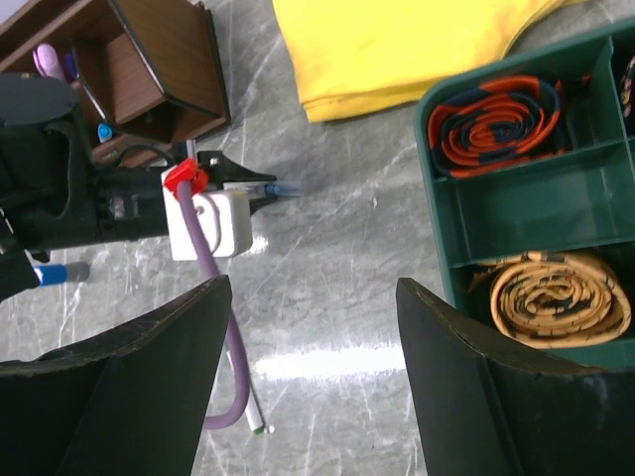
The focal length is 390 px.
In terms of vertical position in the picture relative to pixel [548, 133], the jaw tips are further down.
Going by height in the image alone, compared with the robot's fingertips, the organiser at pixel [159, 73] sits higher.
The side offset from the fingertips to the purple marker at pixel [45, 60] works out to 25.2 cm to the left.
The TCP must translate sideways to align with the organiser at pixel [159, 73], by 14.4 cm to the left.
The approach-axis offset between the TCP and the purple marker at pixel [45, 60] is 26.4 cm.
